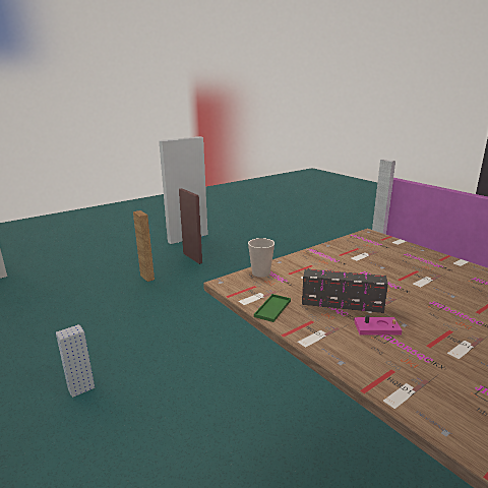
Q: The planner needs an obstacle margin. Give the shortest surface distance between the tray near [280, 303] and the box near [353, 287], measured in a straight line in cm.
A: 3
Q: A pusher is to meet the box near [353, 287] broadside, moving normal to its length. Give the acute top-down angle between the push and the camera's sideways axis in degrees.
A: 77
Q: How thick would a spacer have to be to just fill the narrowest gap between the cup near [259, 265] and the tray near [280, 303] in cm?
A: 13
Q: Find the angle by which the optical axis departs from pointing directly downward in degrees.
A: 68
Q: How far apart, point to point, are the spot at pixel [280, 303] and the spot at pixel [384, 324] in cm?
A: 28
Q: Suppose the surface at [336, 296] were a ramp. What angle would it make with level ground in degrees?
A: 90
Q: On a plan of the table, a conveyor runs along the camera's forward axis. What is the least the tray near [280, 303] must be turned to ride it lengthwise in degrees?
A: 28
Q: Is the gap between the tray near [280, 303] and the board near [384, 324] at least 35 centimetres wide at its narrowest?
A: No.
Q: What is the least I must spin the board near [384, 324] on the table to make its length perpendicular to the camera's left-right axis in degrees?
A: 89
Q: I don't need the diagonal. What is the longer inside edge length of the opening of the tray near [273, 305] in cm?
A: 12
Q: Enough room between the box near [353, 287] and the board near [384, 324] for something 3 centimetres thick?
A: Yes.
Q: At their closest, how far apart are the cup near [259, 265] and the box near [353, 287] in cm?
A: 15
